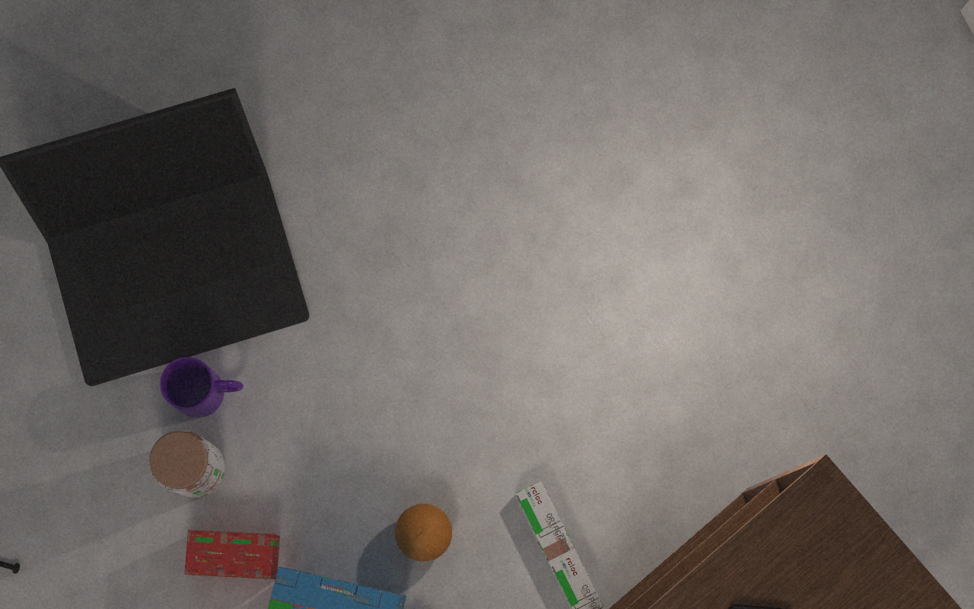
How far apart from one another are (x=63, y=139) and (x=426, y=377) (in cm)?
63.3

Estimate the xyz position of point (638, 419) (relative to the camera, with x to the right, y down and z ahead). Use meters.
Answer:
(0.228, 0.174, 2.477)

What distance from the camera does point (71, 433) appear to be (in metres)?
2.467

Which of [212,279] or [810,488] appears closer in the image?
[810,488]

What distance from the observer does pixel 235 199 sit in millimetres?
2521

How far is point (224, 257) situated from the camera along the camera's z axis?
250.5 cm

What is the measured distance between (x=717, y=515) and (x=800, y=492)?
0.546 meters

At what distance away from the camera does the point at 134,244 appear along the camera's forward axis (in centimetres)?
250.7

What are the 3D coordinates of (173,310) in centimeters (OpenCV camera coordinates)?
(-47.5, 1.0, 249.0)

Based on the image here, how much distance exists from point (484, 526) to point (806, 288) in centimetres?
61.1

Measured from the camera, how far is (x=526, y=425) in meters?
2.474

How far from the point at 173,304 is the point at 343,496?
15.34 inches

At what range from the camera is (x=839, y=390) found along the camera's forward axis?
2.487 m

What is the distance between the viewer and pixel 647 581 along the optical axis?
242.1cm

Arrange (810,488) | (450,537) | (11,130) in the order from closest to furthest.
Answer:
(810,488) < (450,537) < (11,130)

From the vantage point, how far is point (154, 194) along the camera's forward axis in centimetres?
248.4

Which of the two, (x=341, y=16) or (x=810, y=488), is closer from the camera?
(x=810, y=488)
